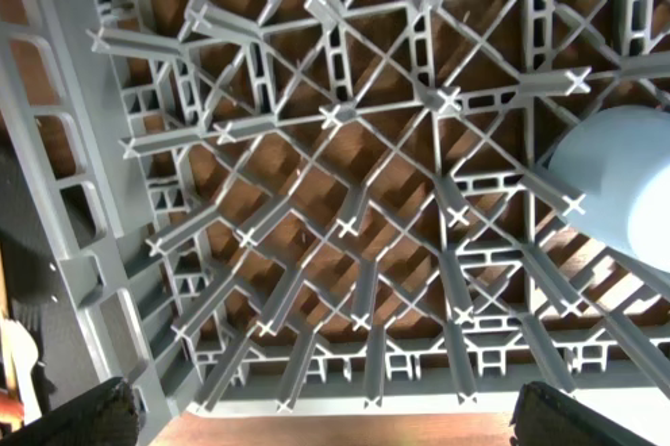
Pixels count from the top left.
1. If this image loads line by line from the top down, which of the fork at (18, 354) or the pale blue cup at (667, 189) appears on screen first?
The pale blue cup
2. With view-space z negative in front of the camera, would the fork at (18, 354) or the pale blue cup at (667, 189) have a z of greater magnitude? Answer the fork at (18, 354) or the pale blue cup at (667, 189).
The fork
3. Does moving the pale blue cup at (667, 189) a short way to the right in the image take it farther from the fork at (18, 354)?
Yes
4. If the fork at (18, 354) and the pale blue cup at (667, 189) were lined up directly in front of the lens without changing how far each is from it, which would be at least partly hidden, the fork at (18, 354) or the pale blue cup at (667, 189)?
The fork
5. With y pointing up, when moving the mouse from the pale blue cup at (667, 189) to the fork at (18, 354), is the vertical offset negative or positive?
Negative
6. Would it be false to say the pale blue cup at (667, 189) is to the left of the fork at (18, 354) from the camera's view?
Yes
